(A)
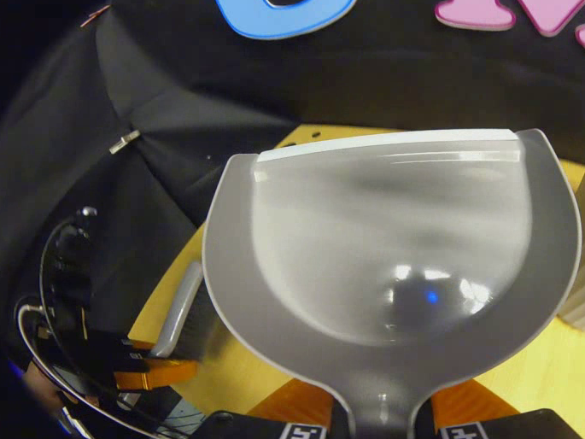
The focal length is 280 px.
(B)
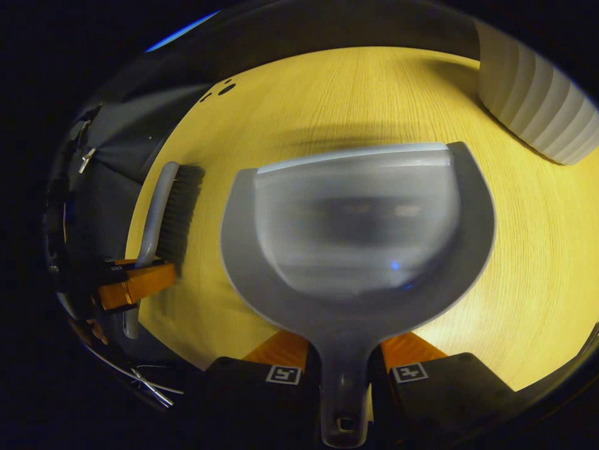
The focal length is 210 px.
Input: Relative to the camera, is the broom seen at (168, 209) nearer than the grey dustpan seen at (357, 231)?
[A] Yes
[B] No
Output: B
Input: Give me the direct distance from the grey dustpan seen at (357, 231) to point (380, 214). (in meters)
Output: 0.02 metres
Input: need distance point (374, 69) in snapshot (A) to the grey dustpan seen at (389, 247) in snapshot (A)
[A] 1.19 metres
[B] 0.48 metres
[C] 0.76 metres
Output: B
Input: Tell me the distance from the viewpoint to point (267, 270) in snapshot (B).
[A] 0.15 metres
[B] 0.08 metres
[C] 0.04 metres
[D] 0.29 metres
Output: A
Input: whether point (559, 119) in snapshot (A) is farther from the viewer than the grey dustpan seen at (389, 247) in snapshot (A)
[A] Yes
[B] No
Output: A
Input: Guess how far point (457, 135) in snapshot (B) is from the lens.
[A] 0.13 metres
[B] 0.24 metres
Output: A
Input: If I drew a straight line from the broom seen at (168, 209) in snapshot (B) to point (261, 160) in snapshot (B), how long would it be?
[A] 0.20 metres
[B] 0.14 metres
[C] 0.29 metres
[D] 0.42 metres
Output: B
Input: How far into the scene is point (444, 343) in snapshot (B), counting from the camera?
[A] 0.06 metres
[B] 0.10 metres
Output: B
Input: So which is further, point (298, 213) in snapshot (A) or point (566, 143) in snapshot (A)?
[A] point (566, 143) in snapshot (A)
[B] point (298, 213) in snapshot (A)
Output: A
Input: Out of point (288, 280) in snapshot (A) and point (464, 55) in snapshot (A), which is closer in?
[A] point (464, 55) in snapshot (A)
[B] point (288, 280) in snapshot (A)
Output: B
